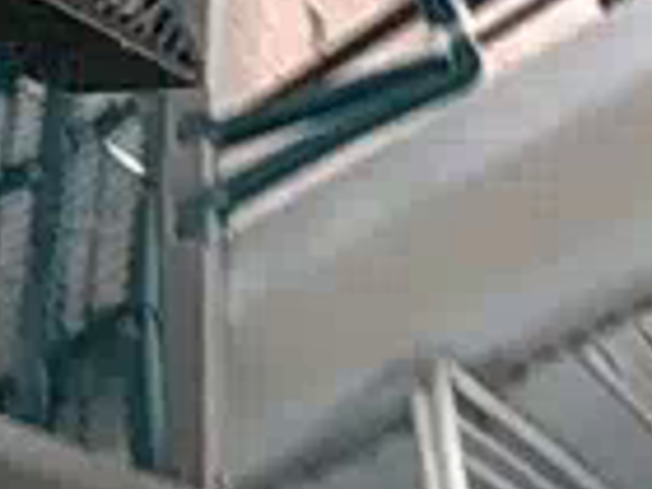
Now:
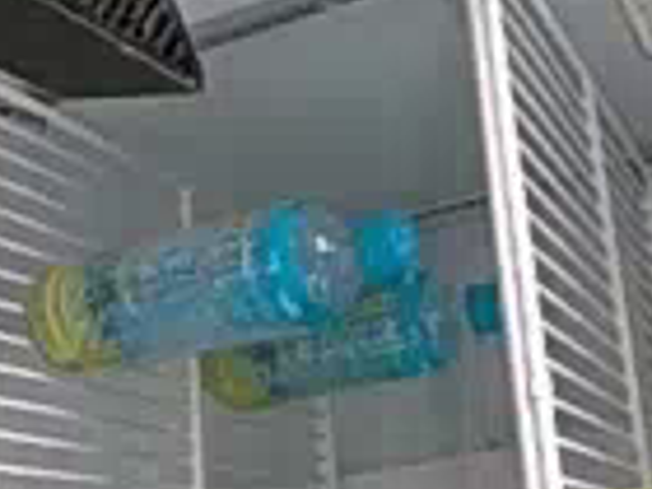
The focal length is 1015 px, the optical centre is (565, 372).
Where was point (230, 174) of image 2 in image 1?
out of view
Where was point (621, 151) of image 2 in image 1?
out of view
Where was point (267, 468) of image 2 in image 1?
out of view
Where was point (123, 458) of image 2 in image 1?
out of view
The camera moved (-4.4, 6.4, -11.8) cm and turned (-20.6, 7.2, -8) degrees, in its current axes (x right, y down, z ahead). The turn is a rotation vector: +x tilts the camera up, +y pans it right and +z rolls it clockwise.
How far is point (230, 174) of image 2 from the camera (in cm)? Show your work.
Match in image 1: out of view, so can't triangulate
Depth by eye ≈ 67.8 cm
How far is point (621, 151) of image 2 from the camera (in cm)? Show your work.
Match in image 1: out of view, so can't triangulate
Depth by eye ≈ 68.3 cm
